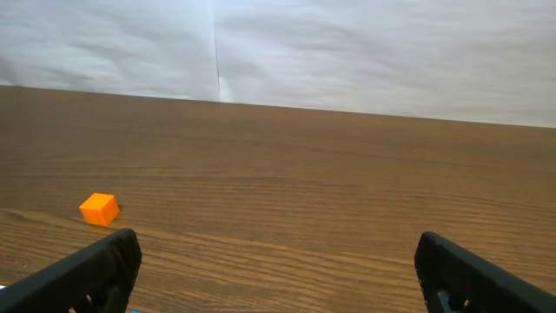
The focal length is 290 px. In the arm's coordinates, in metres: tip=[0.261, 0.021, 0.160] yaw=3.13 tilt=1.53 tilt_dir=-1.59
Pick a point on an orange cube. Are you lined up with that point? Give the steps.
Orange cube: pixel (99, 209)
Going straight down, the gripper lands: below the picture
Error right in the picture ≈ -0.202 m
Error up in the picture ≈ 0.175 m
Picture right, in the arm's axes = (cos(yaw), sin(yaw)) = (cos(3.13), sin(3.13)) = (-1.000, 0.012)
Picture up, in the arm's axes = (-sin(yaw), cos(yaw)) = (-0.012, -1.000)
Move = error right × picture right + error up × picture up = -0.202 × (-1.000, 0.012) + 0.175 × (-0.012, -1.000) = (0.200, -0.177) m
New position = tip + move = (0.261, 0.021) + (0.200, -0.177) = (0.461, -0.156) m
Distance to move = √(0.200² + (-0.177)²) = 0.267 m
Lined up (within 0.02 m)? 0.267 ≥ 0.02, so no
